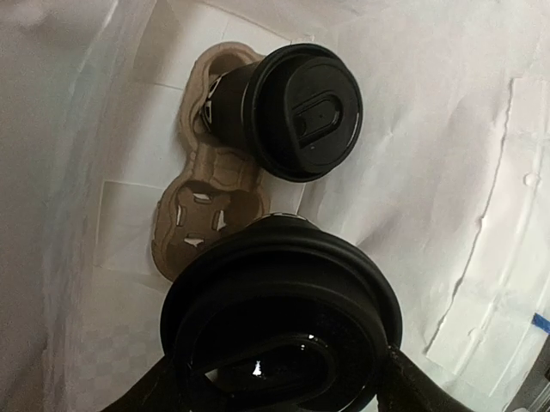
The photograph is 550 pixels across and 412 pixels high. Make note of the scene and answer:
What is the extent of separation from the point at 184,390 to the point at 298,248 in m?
0.055

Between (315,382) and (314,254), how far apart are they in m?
0.039

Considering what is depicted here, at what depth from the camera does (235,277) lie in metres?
0.075

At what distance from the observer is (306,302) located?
72 mm

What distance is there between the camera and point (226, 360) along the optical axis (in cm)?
7.3

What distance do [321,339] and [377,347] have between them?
0.055ft

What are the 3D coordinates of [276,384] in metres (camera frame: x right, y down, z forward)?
(-0.001, 0.052, 0.078)

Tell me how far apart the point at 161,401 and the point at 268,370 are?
3.3cm

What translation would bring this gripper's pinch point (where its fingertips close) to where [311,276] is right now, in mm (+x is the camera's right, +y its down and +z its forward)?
(7, -36, -19)

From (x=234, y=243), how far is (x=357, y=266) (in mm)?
38

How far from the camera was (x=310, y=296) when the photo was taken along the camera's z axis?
71mm

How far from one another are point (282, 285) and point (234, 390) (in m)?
0.041

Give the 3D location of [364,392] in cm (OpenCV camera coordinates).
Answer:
(2.7, 5.8, 7.8)

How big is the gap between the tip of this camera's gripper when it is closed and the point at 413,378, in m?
0.046

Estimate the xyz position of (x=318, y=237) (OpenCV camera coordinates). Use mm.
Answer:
(11, 8, 86)

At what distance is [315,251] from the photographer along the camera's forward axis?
83 mm

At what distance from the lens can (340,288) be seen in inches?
2.92

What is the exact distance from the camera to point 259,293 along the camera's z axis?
0.071 m

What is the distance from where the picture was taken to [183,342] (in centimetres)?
7.3

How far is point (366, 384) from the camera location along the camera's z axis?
0.254 feet
